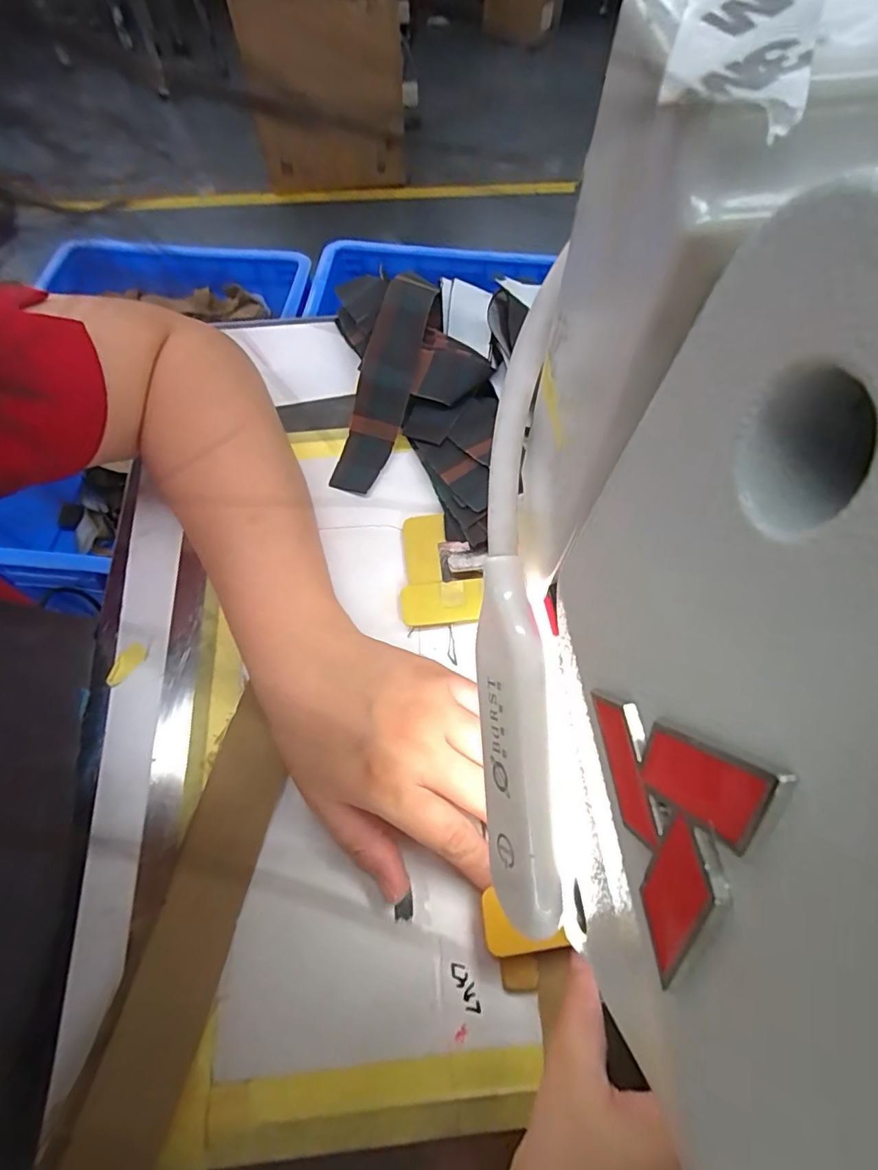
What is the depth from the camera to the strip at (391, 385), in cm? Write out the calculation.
Edges: (396, 275), (367, 493)
Real size across the view ≈ 14.8 cm
Apparent size = √((396 - 367)² + (493 - 275)²) = 220 px
Focal length ≈ 520 px
Depth = focal length · real size / apparent size = 520 · 14.8 / 220 = 35.0 cm
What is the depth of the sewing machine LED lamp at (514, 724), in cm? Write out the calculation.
Edges: (502, 555), (531, 938)
Real size across the view ≈ 10.9 cm
Apparent size = √((531 - 502)² + (938 - 555)²) = 384 px
Depth = focal length · real size / apparent size = 520 · 10.9 / 384 = 14.8 cm
